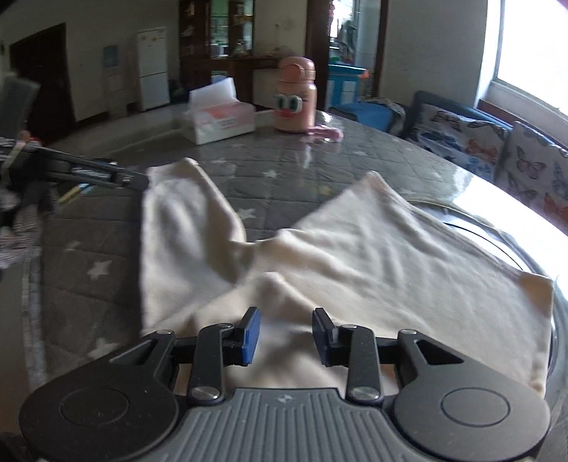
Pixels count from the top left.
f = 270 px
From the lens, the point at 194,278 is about 0.204 meters away.
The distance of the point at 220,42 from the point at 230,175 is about 4.532 meters.
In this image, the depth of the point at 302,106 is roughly 0.481 meters.
